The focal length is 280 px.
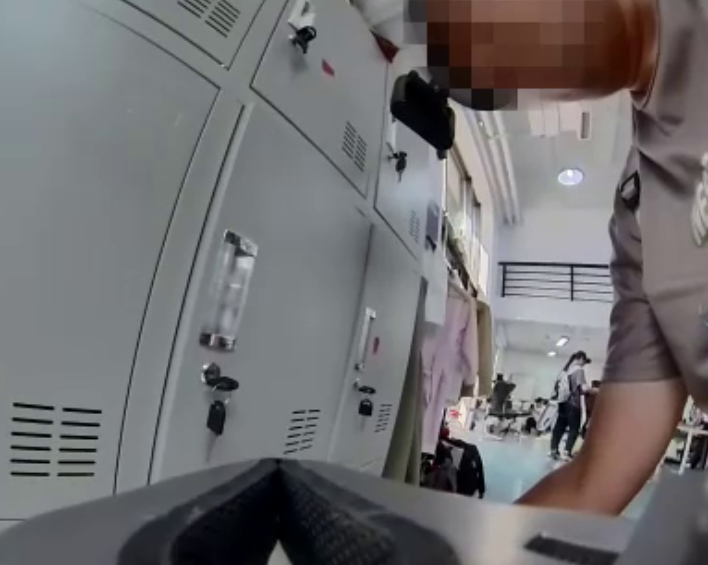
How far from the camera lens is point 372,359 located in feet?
1.659

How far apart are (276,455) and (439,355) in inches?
52.26

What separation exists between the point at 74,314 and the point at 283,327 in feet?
0.691

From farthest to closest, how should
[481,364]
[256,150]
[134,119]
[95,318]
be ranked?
1. [481,364]
2. [256,150]
3. [134,119]
4. [95,318]

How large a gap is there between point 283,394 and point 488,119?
502.1cm

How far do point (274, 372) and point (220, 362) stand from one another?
76mm

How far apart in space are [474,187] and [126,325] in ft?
19.543

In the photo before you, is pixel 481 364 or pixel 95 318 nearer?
pixel 95 318

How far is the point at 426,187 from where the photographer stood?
79.0 centimetres

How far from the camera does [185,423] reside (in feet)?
0.628

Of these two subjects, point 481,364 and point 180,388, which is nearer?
point 180,388

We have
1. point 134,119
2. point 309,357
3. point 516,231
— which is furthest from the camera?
point 516,231

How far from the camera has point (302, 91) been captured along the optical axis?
34.6cm

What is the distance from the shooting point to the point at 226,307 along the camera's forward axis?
0.778 feet

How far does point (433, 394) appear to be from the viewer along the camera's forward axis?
4.700 ft

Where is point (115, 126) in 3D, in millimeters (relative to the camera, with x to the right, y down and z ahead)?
(-166, -129, 151)

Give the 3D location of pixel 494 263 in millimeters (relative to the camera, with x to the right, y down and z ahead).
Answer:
(2783, -431, 5608)

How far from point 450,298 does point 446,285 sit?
0.272 ft

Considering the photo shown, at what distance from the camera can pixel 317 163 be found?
36.6 cm

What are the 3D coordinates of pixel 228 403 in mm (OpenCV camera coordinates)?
(-119, 117, 233)

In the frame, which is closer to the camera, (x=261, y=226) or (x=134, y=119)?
(x=134, y=119)

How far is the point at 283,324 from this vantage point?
30.5cm

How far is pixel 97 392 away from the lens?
0.131m
